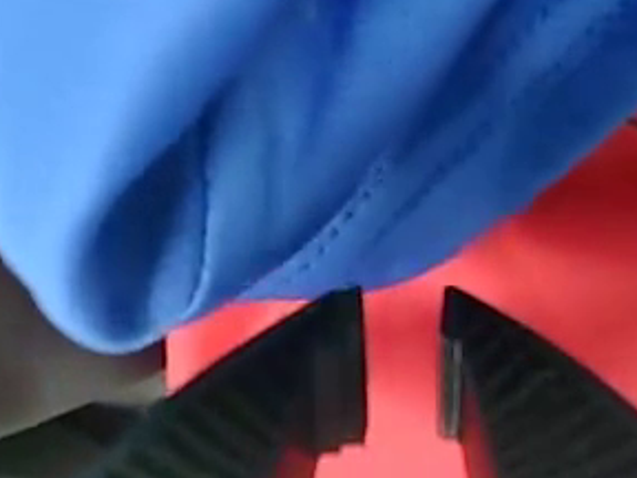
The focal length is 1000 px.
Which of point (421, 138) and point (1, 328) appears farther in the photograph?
point (1, 328)

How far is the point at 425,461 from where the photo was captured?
14.8 cm

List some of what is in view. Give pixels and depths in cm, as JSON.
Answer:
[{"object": "red shirt", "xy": [604, 279], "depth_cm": 13.3}]

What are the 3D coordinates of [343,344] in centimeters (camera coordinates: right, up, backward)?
(0.3, -1.2, -12.0)

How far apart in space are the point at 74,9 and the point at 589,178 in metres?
0.08

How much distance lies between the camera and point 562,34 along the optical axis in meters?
0.11

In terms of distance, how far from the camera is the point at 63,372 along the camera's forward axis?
0.16 meters

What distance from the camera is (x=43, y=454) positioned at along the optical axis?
180mm

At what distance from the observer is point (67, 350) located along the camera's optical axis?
0.16 metres

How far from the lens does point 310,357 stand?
0.12 meters

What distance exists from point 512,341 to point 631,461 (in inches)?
0.95

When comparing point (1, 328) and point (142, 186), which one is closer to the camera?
point (142, 186)

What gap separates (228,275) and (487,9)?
41 millimetres

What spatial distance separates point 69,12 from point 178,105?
11 mm

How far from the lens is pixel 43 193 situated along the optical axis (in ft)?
0.28

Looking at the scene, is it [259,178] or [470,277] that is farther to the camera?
[470,277]

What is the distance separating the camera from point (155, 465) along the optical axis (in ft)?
0.33

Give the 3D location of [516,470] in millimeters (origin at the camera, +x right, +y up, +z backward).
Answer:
(19, -22, -97)
